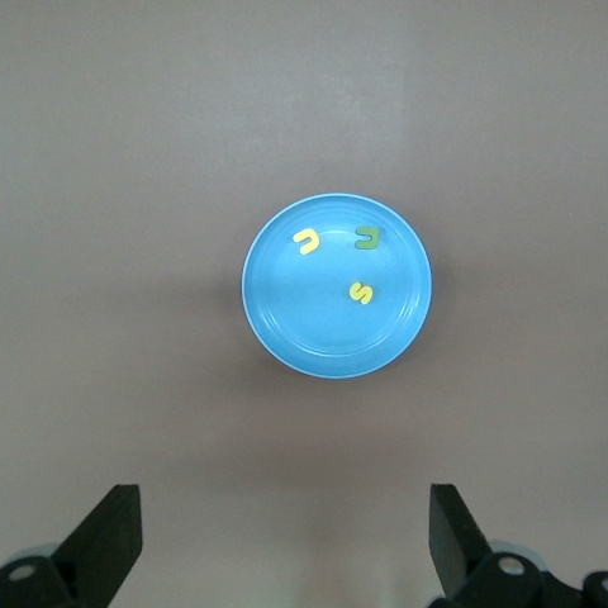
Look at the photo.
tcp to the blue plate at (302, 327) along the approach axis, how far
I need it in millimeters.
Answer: 379mm
